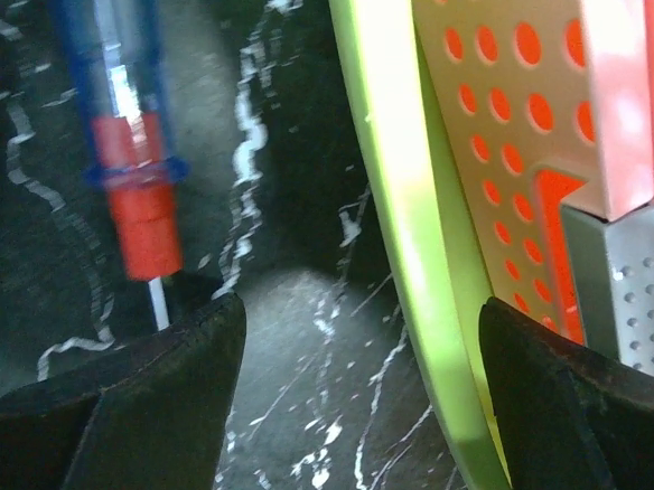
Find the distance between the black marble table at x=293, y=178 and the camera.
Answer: From the lens, the black marble table at x=293, y=178 is about 14.9cm away.
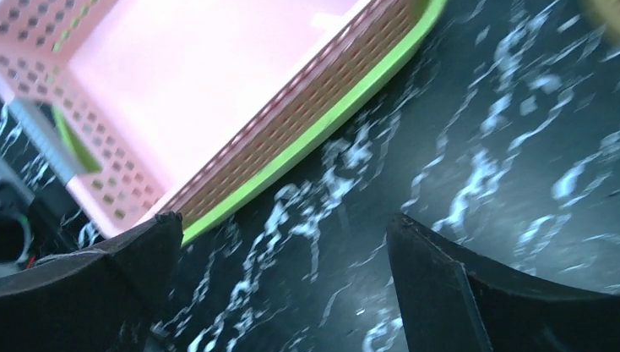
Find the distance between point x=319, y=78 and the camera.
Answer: From the lens, point x=319, y=78 is about 24.3cm away.
